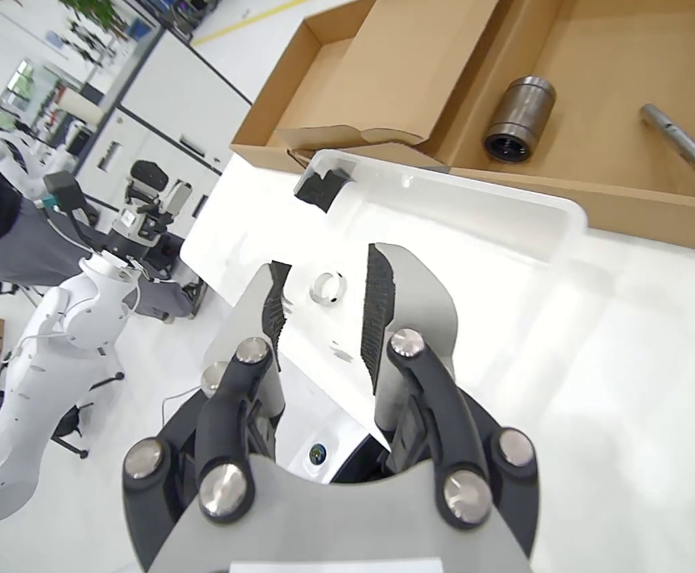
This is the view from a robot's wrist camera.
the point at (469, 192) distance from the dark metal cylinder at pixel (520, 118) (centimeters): 11.2
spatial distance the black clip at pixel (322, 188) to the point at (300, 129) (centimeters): 7.5
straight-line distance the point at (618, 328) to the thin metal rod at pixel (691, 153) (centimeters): 14.7
